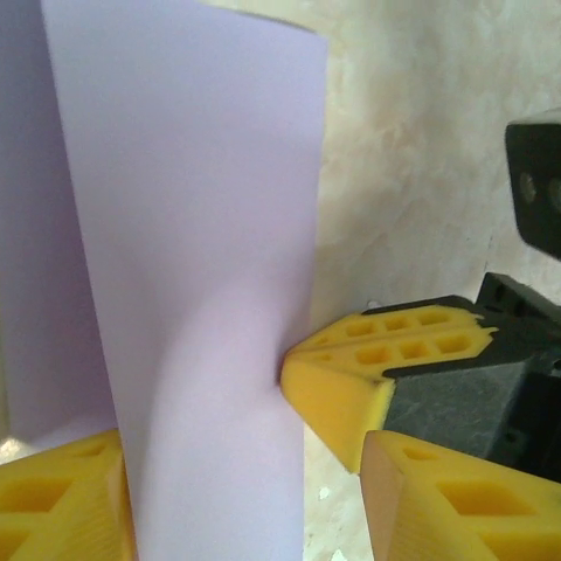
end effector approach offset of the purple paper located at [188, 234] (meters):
0.047
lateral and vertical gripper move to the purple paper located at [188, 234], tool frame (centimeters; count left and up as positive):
[1.8, 3.0]
